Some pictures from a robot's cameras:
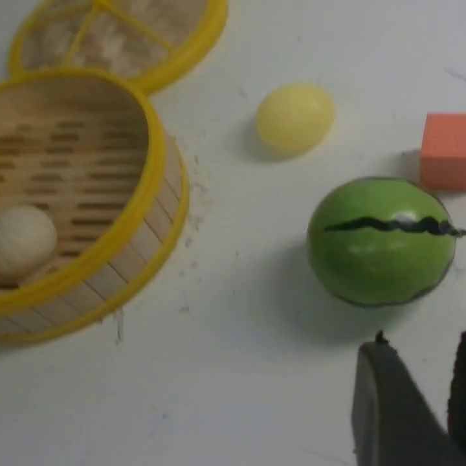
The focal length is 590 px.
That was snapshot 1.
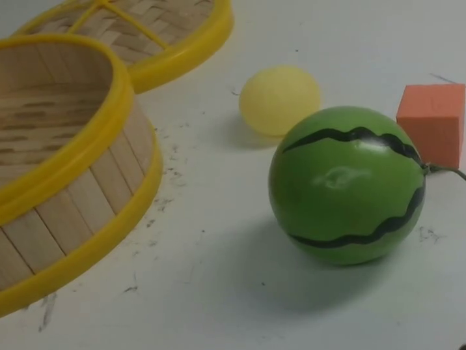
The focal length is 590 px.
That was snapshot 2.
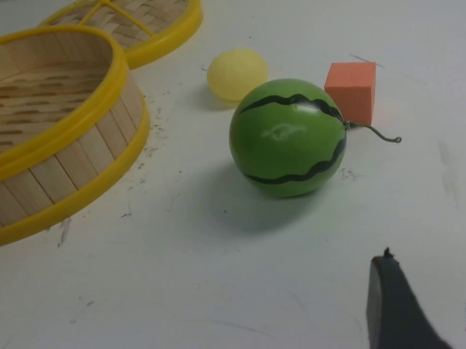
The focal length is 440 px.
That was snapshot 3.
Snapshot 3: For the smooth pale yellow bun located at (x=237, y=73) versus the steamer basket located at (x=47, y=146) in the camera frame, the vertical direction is up.
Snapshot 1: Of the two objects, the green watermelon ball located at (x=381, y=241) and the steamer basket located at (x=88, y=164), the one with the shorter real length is the green watermelon ball.
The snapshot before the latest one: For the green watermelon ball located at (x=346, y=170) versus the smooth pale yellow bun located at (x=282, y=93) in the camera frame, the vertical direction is down.
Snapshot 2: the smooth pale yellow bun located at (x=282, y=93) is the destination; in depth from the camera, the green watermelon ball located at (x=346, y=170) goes farther
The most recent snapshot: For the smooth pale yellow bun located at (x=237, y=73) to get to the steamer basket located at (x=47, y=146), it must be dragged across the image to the left.
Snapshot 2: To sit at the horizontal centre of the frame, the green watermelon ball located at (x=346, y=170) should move left.
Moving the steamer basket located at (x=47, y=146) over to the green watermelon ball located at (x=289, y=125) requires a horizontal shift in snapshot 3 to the right.
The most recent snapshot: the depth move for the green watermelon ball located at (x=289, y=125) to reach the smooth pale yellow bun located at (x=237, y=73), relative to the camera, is farther
